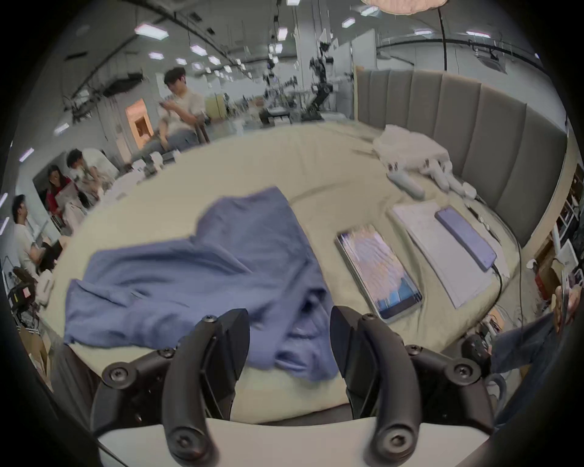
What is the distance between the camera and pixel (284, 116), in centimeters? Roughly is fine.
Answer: 320 cm
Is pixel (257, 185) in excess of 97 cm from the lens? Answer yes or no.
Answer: no
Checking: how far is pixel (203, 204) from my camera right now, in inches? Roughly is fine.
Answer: 15 in
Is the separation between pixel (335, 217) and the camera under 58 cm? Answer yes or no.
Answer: yes
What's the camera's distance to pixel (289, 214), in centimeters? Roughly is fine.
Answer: 30 cm
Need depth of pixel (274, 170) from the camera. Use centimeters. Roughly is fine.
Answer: 46 cm
